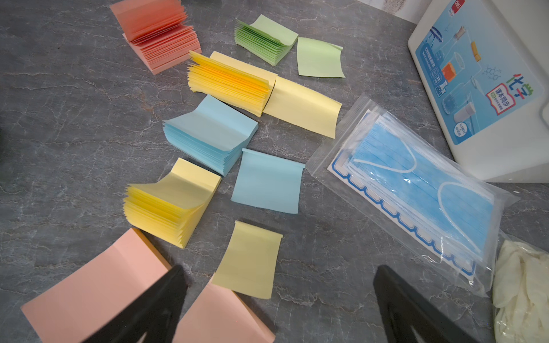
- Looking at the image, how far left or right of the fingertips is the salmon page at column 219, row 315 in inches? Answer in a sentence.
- With respect to the gripper tips, the lateral displacement of the salmon page at column 219, row 315 is 2.2 inches to the left.
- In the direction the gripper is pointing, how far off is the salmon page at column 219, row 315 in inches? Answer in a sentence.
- Depth-wise, along the approach, the salmon page at column 219, row 315 lies in front of the fingers by 1.6 inches.
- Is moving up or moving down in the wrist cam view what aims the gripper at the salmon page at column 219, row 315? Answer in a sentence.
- Pointing the TCP at the salmon page at column 219, row 315 means moving it in the image down.
